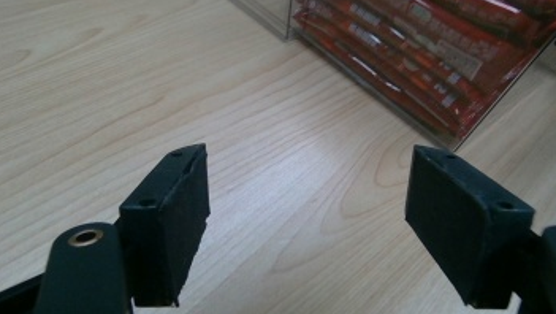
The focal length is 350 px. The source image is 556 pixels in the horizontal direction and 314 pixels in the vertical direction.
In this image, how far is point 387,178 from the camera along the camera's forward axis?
192mm

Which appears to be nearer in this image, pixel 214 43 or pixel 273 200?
pixel 273 200

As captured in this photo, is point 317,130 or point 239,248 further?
point 317,130

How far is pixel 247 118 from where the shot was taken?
0.21 meters

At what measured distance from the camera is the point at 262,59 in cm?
24.9

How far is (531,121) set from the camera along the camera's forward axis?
0.24 meters

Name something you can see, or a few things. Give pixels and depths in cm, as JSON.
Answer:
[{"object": "packets", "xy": [415, 30], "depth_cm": 18.8}]

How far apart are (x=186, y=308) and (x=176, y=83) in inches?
5.54

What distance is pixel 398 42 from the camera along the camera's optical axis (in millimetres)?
201

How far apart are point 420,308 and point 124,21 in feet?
0.90

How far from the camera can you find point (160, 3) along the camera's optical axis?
284 millimetres

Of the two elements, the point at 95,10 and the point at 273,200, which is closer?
the point at 273,200

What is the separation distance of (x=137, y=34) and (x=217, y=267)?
7.50 inches

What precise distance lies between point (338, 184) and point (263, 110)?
0.222 feet

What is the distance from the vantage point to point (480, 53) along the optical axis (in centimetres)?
16.7

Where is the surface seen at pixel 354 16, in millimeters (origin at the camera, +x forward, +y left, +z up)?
(216, -48, 89)

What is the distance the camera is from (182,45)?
9.86 inches

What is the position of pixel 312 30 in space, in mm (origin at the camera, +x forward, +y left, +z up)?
(251, -26, 93)
